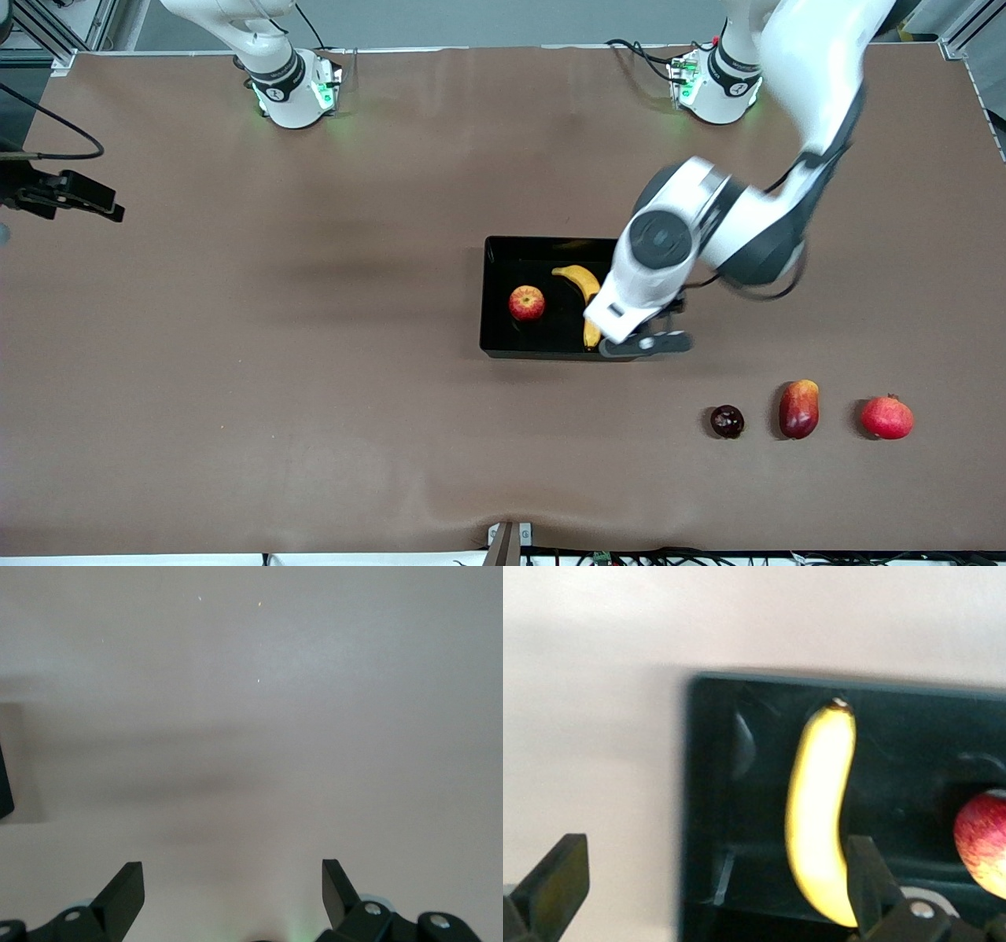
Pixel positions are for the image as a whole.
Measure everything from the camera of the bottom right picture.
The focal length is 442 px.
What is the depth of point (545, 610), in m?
0.380
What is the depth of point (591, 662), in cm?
38.3
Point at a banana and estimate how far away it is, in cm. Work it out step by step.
Pixel: (822, 807)
Endpoints: (819, 710), (821, 914)
Size in pixels = √((821 - 819)² + (914 - 710)²) = 204 px
Actual size ≈ 16.5 cm
Depth = focal length · actual size / size in pixels = 442 · 16.5 / 204 = 35.8 cm
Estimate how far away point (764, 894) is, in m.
0.399
